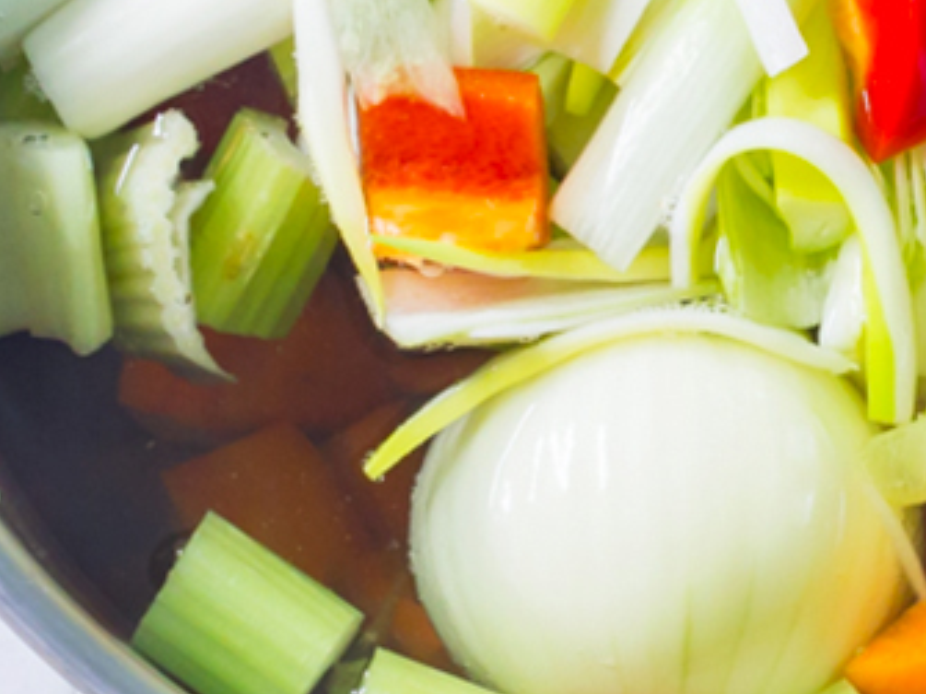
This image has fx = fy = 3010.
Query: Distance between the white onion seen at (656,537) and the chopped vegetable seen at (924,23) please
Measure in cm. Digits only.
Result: 9.2
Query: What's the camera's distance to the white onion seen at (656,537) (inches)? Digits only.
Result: 18.7
